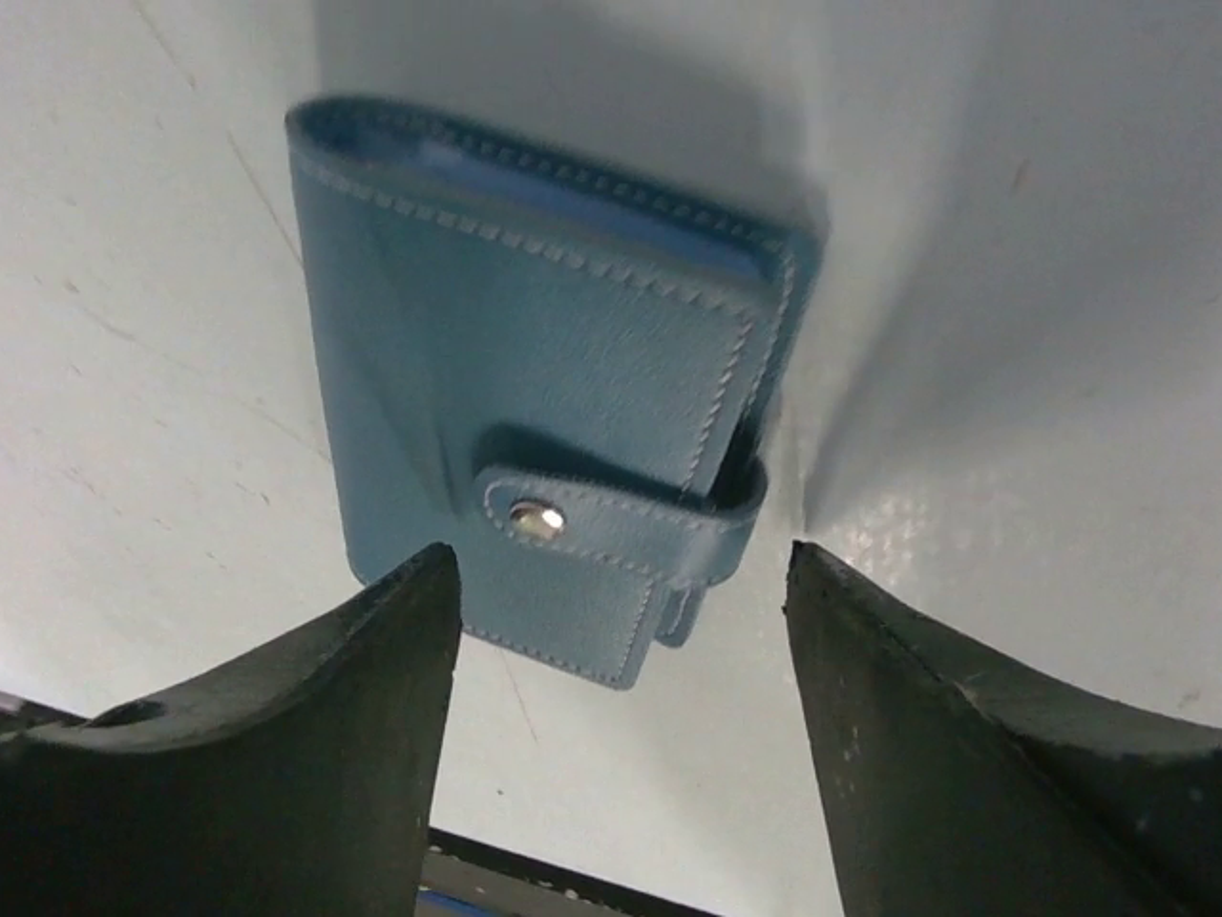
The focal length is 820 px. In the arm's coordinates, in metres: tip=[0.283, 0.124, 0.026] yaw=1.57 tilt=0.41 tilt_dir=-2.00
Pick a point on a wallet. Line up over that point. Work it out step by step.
Wallet: pixel (560, 306)
Spot straight below the gripper: (622, 556)
Error right in the picture ~ -0.007 m
Error up in the picture ~ 0.053 m
Picture right, in the arm's axes = (cos(yaw), sin(yaw)) = (cos(1.57), sin(1.57)) = (0.001, 1.000)
Picture up, in the arm's axes = (-sin(yaw), cos(yaw)) = (-1.000, 0.001)
Move = error right * picture right + error up * picture up = -0.007 * (0.001, 1.000) + 0.053 * (-1.000, 0.001) = (-0.053, -0.007) m
New position = tip + move = (0.283, 0.124) + (-0.053, -0.007) = (0.230, 0.117) m
Length of the move = sqrt((-0.053)**2 + (-0.007)**2) = 0.053 m
Lined up already (within 0.02 m)? 0.053 >= 0.02, so no
